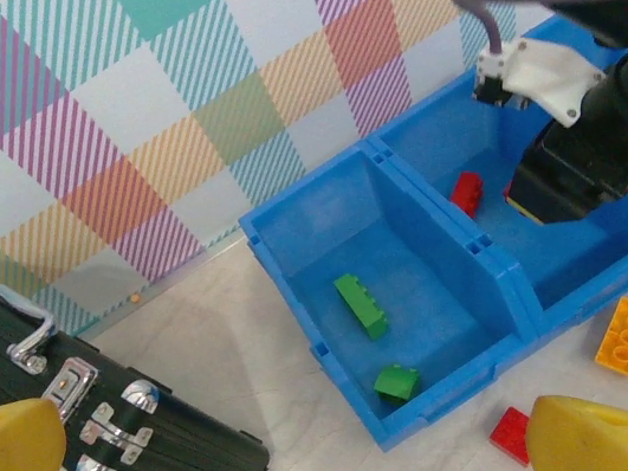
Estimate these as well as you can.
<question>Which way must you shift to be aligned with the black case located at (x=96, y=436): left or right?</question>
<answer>left</answer>
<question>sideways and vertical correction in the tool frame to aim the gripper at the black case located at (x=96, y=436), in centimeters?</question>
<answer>left by 11.0 / down by 13.8</answer>
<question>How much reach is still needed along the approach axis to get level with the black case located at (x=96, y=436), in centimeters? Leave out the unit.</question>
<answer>12.0</answer>
